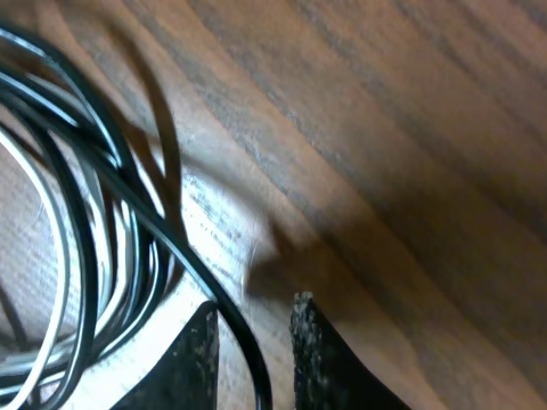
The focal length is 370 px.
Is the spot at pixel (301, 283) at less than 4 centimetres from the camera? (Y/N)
N.
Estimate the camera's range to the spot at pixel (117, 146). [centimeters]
About 10.0 centimetres.
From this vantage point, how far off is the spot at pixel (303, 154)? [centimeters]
About 9.5 centimetres.
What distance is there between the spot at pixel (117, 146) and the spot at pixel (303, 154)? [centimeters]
About 5.1 centimetres.
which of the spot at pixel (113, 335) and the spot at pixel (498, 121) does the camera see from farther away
The spot at pixel (113, 335).
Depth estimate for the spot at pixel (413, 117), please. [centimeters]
About 8.9 centimetres.
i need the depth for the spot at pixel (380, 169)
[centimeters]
About 9.3 centimetres.
